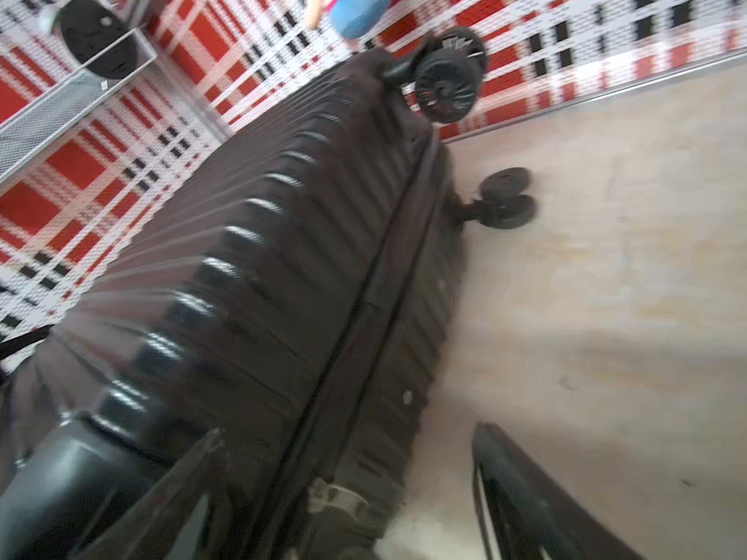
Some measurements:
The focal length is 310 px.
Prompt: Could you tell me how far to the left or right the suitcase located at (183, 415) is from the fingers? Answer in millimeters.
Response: left by 65 millimeters

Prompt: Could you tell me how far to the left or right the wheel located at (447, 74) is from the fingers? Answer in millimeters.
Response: right by 77 millimeters

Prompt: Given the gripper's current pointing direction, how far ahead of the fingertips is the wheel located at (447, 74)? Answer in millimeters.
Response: approx. 226 millimeters

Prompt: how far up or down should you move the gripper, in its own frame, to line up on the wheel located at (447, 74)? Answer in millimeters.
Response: up by 110 millimeters

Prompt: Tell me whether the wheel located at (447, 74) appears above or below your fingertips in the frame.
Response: above

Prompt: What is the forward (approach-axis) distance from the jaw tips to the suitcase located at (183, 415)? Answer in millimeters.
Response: approx. 25 millimeters

